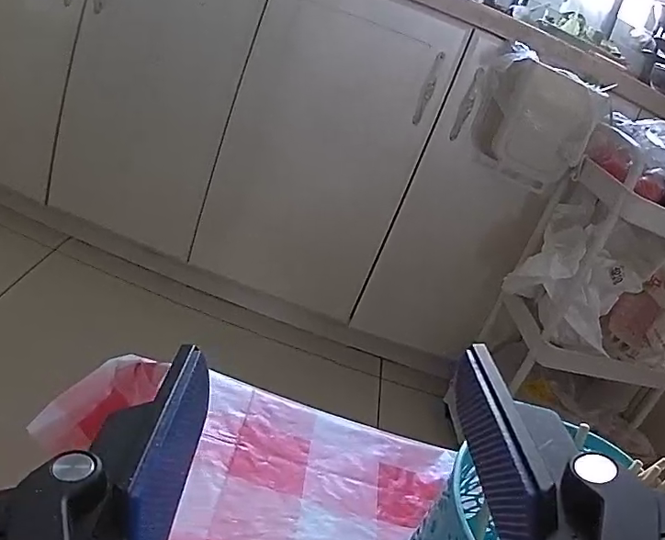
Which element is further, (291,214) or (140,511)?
(291,214)

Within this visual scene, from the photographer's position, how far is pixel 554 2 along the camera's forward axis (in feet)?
4.478

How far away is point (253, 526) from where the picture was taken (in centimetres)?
33.7

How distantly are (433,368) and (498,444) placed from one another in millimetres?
1218

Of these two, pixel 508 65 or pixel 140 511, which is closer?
pixel 140 511

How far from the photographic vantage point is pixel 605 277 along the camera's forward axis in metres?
0.860

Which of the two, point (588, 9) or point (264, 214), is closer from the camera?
point (264, 214)

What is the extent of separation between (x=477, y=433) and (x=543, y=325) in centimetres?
87.2

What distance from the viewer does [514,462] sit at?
86 millimetres

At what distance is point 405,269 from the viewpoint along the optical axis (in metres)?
1.163

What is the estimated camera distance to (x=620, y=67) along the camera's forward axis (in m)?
0.927

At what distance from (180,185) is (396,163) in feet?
1.463

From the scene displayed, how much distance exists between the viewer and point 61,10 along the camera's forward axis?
983 millimetres

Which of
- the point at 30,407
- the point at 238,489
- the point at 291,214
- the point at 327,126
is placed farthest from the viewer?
the point at 291,214

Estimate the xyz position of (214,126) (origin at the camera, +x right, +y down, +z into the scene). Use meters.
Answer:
(-0.233, -0.280, 1.072)

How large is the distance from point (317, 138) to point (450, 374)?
2.018 feet

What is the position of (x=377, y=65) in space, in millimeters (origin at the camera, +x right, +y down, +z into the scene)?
(84, -372, 985)

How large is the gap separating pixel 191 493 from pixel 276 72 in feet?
2.772

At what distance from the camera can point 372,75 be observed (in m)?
0.996

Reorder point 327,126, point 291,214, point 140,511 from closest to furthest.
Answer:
point 140,511 < point 327,126 < point 291,214

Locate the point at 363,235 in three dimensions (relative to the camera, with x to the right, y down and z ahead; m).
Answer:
(0.062, -0.069, 1.142)

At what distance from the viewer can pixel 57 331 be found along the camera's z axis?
0.992 meters

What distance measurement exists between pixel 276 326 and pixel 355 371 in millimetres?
202
